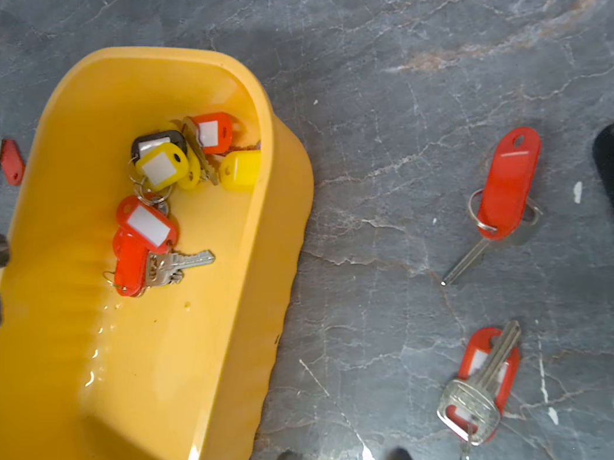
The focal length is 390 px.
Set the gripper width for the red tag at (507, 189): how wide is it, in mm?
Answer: That'd be about 20 millimetres.
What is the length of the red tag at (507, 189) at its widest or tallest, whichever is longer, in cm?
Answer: 4.9 centimetres, roughly.
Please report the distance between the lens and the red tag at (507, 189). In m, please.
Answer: Around 0.170 metres.
